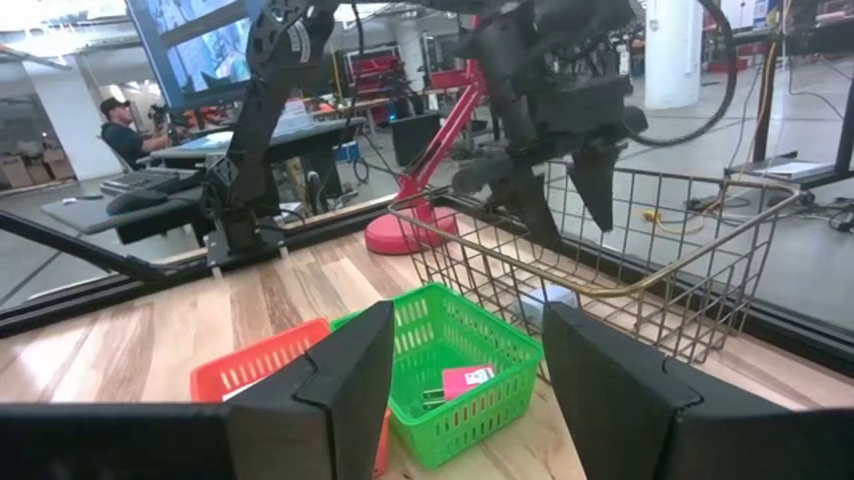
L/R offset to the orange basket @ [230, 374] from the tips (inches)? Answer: 6.7 inches left
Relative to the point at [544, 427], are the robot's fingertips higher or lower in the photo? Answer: Higher
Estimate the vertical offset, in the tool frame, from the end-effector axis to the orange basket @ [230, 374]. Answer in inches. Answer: 6.4 inches down
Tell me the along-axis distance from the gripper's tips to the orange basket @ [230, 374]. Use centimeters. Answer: About 19.0 centimeters
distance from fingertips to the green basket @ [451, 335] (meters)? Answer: About 0.303 meters
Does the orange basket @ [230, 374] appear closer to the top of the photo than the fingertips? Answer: No
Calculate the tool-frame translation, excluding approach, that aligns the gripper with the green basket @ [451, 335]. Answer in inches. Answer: 0.4 inches right and 6.6 inches down
